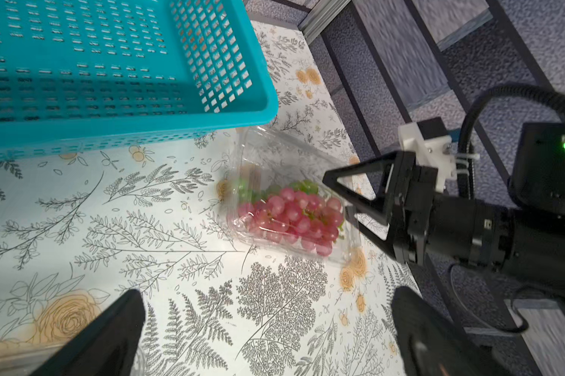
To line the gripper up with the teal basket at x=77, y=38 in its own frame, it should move 19.8 centimeters left and 6.7 centimeters up.
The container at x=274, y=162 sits 28.6 centimeters from the gripper's fingertips.
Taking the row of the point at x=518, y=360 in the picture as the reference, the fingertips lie above it.
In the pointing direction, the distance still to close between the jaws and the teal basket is 23.1 centimeters.
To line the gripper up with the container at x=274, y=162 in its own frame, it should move 1.5 centimeters right and 9.3 centimeters down.
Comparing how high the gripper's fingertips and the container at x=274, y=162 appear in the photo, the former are lower.
